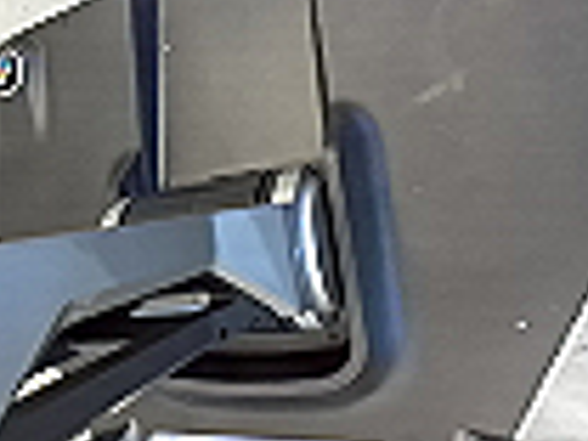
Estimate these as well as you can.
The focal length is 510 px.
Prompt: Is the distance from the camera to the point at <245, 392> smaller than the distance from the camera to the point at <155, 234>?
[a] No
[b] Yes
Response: [a]

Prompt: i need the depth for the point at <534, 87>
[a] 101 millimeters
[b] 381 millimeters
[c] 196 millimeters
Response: [b]

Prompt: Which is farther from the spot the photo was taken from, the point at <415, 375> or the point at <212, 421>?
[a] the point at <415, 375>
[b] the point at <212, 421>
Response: [b]

